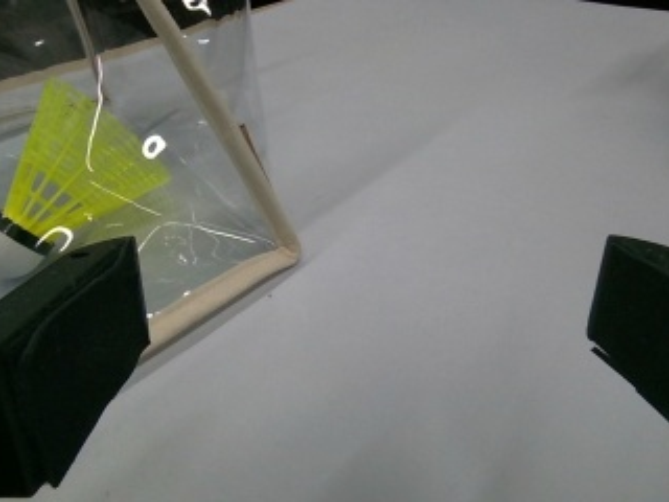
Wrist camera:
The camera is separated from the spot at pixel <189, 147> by 27.7 cm.
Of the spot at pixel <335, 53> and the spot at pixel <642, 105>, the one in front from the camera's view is the spot at pixel <642, 105>.
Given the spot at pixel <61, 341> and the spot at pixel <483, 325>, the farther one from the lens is the spot at pixel <483, 325>.
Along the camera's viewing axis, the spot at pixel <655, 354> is 7.6 cm out.
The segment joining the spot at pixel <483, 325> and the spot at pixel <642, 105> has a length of 24.5 cm.
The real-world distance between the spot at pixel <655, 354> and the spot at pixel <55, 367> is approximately 9.5 cm.
